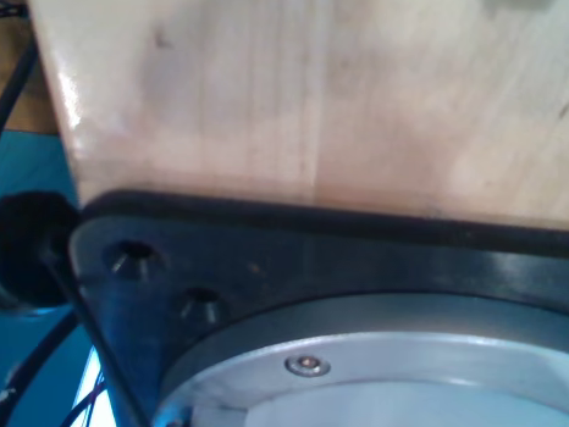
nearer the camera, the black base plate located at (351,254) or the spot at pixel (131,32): spot at pixel (131,32)
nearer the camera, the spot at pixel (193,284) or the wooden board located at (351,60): wooden board located at (351,60)
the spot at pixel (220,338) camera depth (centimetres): 14.0
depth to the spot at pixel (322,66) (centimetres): 11.1
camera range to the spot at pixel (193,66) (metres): 0.113
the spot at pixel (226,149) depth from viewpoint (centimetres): 12.5
